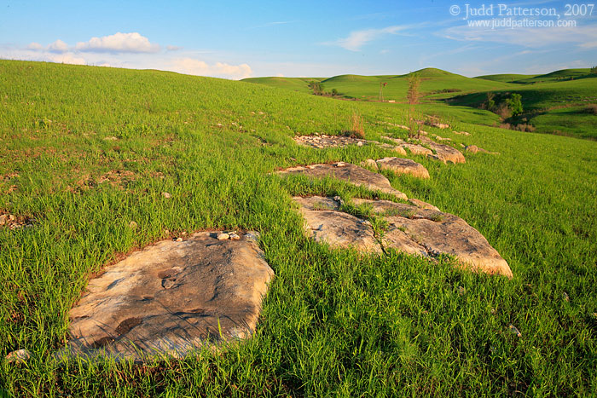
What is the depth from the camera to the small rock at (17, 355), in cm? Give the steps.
Edges: (5, 358), (30, 354)
Physical size across the line of sight ≈ 15.5 cm
Apparent size = √((30 - 5)² + (358 - 354)²) = 25 px
Focal length ≈ 300 px
Distance from the camera = focal length · physical size / apparent size = 300 · 15.5 / 25 = 186.0 cm
